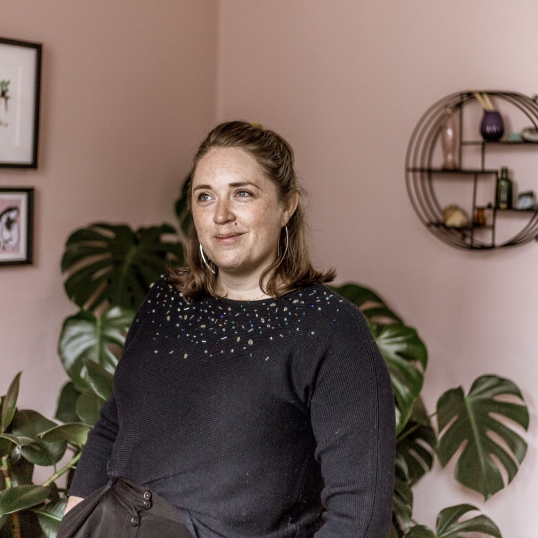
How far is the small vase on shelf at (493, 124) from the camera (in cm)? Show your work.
Opposite edges: (492, 110), (492, 142)
True span ≈ 10.0 cm
Apparent span = 142 - 110 = 32 px
Focal length ≈ 740 px
Depth = focal length · true span / apparent span = 740 · 10.0 / 32 = 231.2 cm
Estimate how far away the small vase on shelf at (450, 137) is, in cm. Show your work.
Opposite edges: (450, 107), (449, 169)
True span ≈ 20.8 cm
Apparent span = √((450 - 449)² + (169 - 107)²) = 62 px
Depth = focal length · true span / apparent span = 740 · 20.8 / 62 = 248.3 cm
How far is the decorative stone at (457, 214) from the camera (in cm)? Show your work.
Opposite edges: (442, 216), (468, 216)
True span ≈ 8.4 cm
Apparent span = 468 - 442 = 26 px
Depth = focal length · true span / apparent span = 740 · 8.4 / 26 = 239.1 cm
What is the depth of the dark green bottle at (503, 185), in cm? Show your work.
Opposite edges: (505, 166), (503, 209)
True span ≈ 13.6 cm
Apparent span = √((505 - 503)² + (209 - 166)²) = 43 px
Depth = focal length · true span / apparent span = 740 · 13.6 / 43 = 234.0 cm
